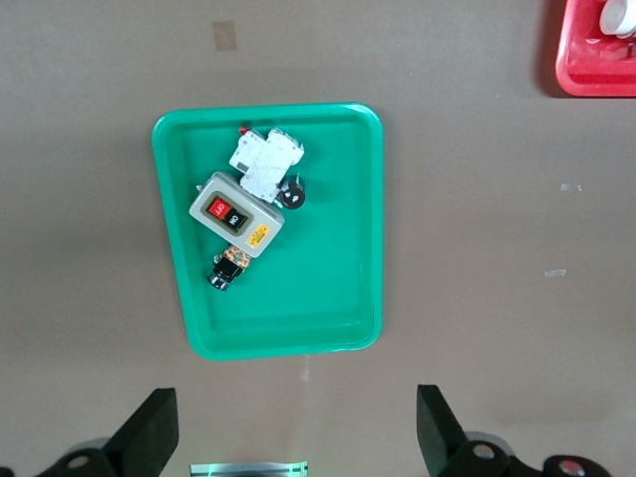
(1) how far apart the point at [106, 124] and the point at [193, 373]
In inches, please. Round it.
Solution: 14 in
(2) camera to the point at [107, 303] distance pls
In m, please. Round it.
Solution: 0.56 m
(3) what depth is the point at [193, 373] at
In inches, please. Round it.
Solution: 24 in
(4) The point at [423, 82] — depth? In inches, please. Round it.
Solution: 19 in
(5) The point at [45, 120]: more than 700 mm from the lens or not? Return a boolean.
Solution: false
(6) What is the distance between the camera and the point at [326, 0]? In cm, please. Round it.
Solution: 44 cm
